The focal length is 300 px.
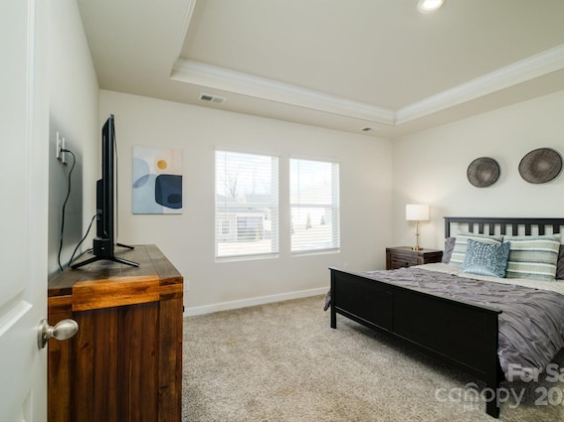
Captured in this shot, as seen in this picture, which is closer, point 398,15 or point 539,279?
point 398,15

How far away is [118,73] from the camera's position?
9.89 ft

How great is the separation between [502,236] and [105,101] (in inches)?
188

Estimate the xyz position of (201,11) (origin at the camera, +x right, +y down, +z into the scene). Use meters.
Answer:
(-0.62, -1.55, 2.38)

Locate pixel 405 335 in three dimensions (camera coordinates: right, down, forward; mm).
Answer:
(1044, 1049, 2535)

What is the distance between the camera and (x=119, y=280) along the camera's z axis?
3.88ft

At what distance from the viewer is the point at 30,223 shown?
726 mm

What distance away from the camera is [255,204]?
4215mm

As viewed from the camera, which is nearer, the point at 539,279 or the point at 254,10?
the point at 254,10

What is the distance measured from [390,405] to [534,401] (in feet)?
3.23

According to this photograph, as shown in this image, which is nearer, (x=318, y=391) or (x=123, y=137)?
(x=318, y=391)

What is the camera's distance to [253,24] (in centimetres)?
254

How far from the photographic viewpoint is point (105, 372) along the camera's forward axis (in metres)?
1.14

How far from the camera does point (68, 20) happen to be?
1.81 metres

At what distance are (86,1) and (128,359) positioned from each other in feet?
7.31

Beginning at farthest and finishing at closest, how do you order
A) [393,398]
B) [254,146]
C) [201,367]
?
1. [254,146]
2. [201,367]
3. [393,398]

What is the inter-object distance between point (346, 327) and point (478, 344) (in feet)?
4.93

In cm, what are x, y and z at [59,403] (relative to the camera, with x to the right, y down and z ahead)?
(-75, 65, 106)

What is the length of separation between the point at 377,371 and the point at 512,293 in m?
1.35

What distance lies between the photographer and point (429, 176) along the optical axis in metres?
4.77

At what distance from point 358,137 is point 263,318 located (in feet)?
10.7

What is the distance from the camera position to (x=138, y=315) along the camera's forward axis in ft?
3.87

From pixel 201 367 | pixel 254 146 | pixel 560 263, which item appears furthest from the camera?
pixel 254 146
